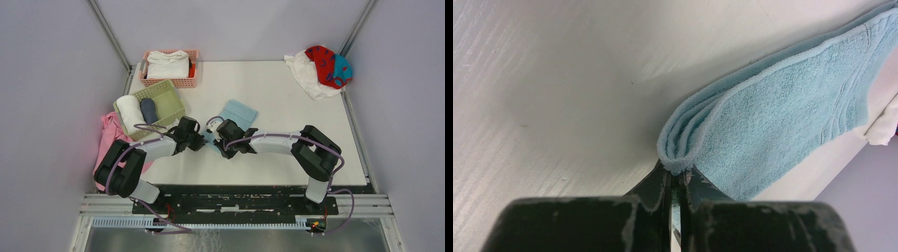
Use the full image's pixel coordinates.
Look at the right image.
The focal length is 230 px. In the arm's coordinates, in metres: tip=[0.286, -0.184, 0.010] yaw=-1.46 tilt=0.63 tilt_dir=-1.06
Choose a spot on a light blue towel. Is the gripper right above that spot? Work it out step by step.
Light blue towel: at (778, 100)
Spot straight below the gripper: (672, 151)
Offset right in the image ≈ 0.086 m
Offset up in the image ≈ 0.018 m
Image right, in the arm's axes = (cos(yaw), sin(yaw)) = (cos(-1.46), sin(-1.46)) = (0.111, -0.994)
Image up, in the arm's axes = (-sin(yaw), cos(yaw)) = (0.994, 0.111)
Move = offset right · image right + offset up · image up = 0.086 · (0.111, -0.994) + 0.018 · (0.994, 0.111) = (0.027, -0.083) m
Target = tip + move = (0.286, -0.184) + (0.027, -0.083) = (0.313, -0.267) m
Distance to move = √(0.027² + (-0.083)²) = 0.087 m
Lined up (within 0.02 m)? 0.087 ≥ 0.02, so no
